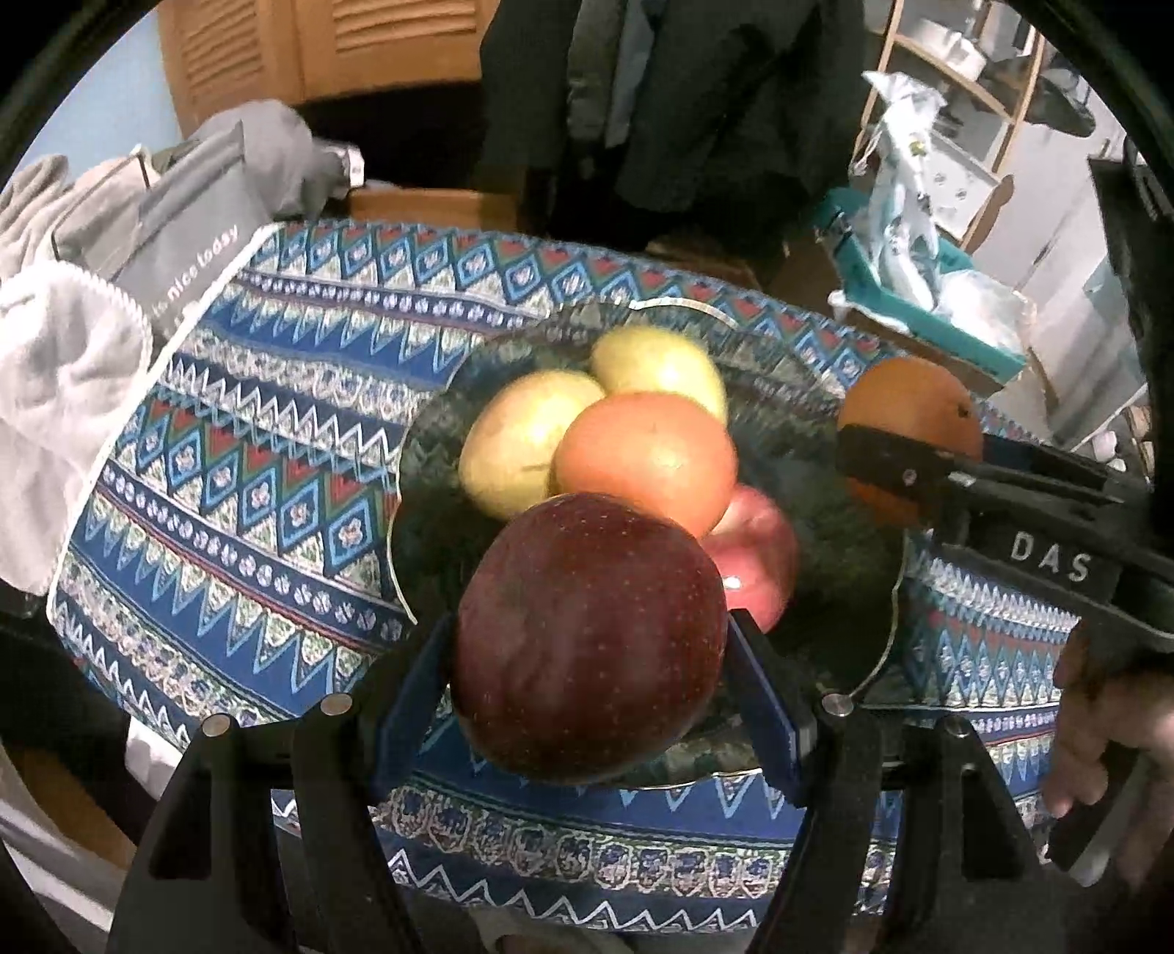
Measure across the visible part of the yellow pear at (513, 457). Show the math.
Actual size ~ 7.0 cm
Opposite edges: (484, 512), (560, 370)
Size in the image = sqrt((560 - 484)**2 + (512 - 370)**2) = 161 px
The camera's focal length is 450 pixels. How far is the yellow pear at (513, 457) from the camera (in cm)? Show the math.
Depth = focal length * actual size / size in the image = 450 * 7.0 / 161 = 19.6 cm
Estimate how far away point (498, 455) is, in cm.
18.0
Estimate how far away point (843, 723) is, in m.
0.064
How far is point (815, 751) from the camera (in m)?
0.062
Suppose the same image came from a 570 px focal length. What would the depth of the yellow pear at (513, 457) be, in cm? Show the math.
Depth = focal length * actual size / size in the image = 570 * 7.0 / 161 = 24.8 cm
